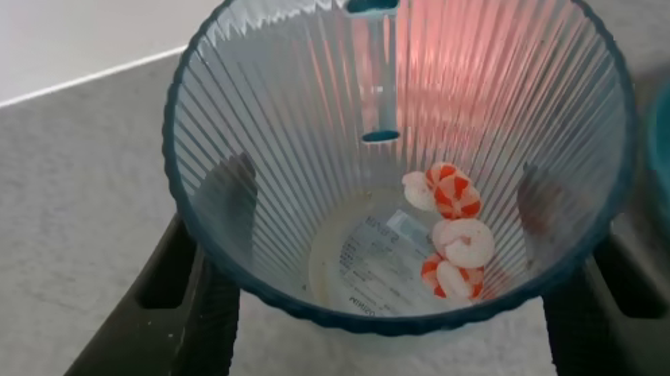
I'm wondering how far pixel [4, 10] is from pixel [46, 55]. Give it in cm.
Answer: 5.4
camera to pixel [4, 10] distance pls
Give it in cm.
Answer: 37.0
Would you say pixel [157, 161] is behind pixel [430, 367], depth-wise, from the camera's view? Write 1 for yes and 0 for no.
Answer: 1
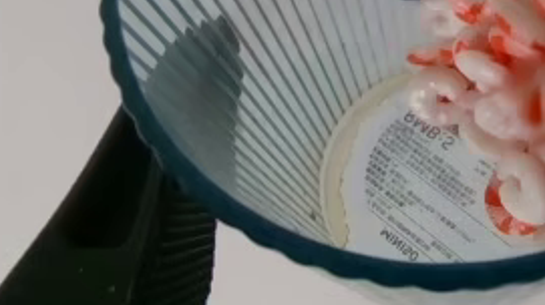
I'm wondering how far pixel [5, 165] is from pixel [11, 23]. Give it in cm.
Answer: 8.8
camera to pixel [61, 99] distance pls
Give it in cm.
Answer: 36.9
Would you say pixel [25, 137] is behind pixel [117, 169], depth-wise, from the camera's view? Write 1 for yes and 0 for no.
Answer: 1
